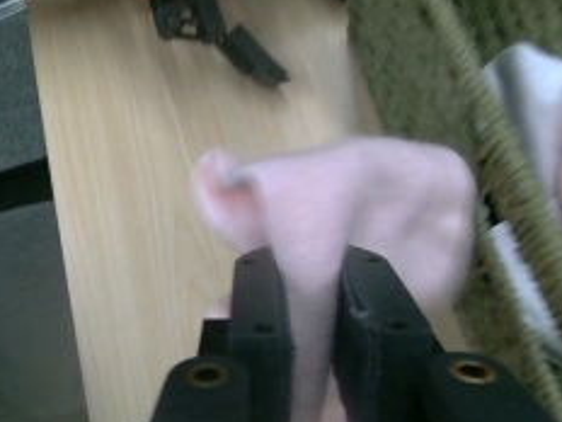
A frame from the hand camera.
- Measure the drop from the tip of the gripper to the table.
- 5.8 inches
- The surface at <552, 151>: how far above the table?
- 1.3 inches
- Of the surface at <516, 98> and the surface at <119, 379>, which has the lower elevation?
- the surface at <119, 379>
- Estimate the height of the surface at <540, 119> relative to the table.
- 1.5 inches
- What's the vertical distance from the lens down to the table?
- 10.1 inches
